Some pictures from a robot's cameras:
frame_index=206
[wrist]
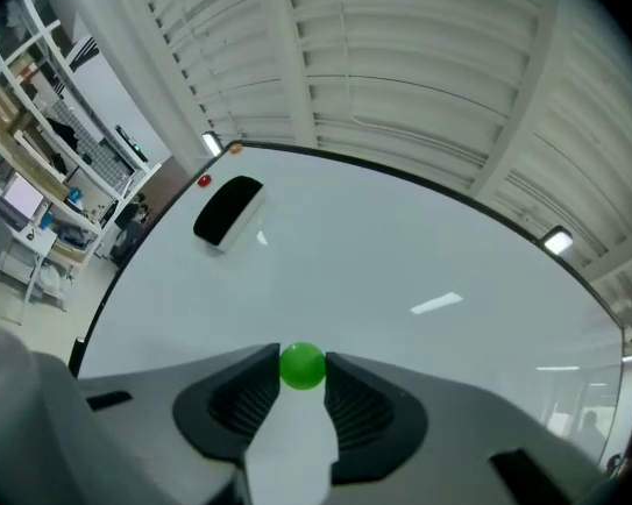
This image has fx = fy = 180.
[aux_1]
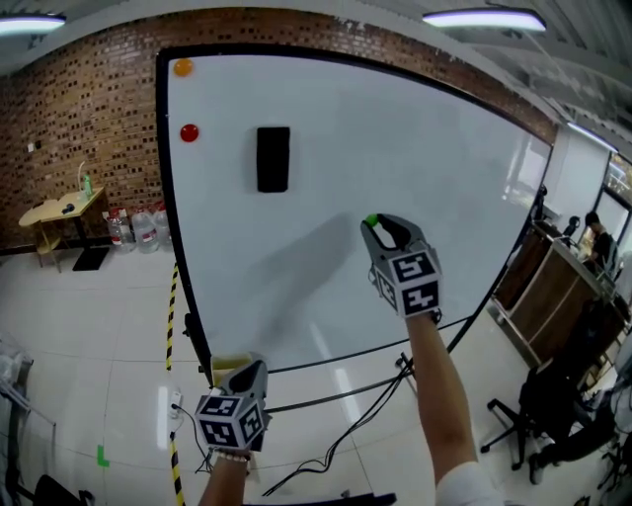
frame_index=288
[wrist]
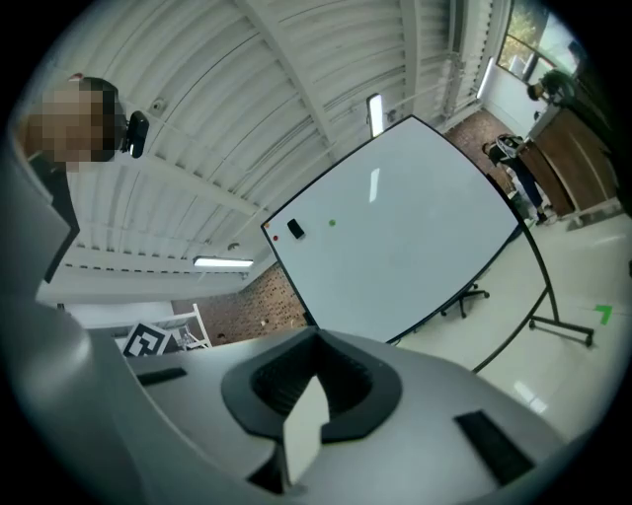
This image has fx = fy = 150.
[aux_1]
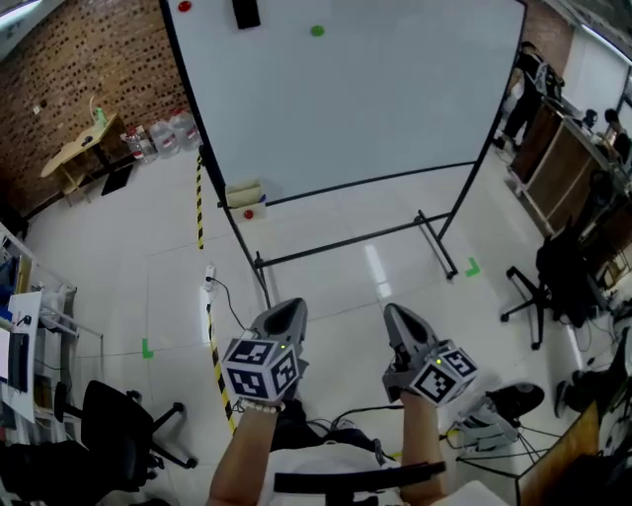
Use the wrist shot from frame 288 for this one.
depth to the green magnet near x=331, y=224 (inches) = 29
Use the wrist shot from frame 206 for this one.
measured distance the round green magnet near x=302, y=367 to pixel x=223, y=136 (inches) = 114
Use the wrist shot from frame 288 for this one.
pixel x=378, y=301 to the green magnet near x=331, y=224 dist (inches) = 17
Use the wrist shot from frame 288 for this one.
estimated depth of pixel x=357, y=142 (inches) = 89
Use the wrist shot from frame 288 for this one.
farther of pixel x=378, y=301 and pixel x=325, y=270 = pixel x=325, y=270
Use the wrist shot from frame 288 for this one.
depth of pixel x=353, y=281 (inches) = 26
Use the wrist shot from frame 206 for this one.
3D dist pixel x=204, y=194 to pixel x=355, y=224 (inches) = 11
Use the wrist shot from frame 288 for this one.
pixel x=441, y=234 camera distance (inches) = 21
